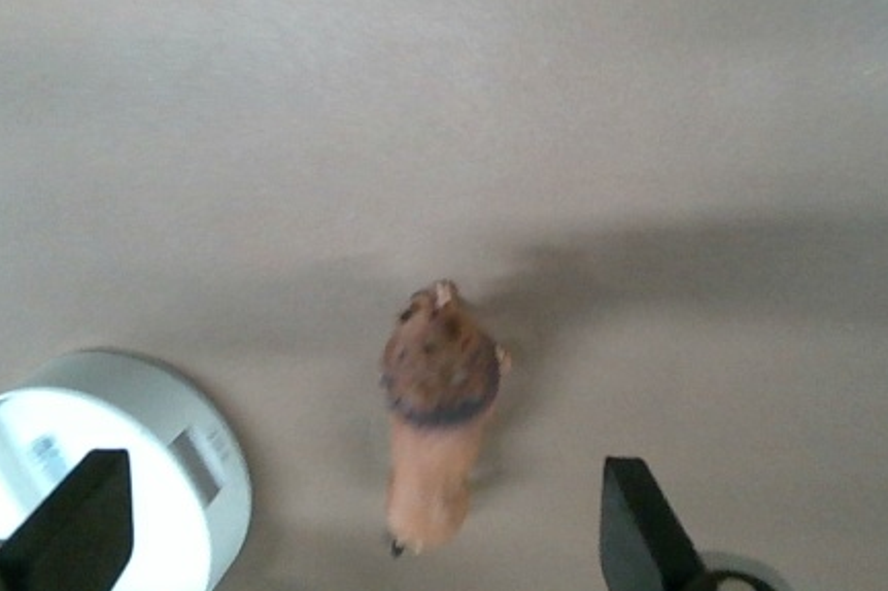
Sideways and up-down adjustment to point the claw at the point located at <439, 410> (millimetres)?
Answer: 16 millimetres to the right / 0 millimetres up.
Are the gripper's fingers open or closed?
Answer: The gripper's fingers are open, with a wide gap between them.
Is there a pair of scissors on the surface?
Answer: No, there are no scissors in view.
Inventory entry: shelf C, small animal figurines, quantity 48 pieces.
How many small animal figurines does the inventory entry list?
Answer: The entry lists 48 pieces.
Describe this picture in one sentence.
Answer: A small tan and brown figurine-like object sits on a plain beige surface between two dark gripper fingers, with a round white device at the lower left.
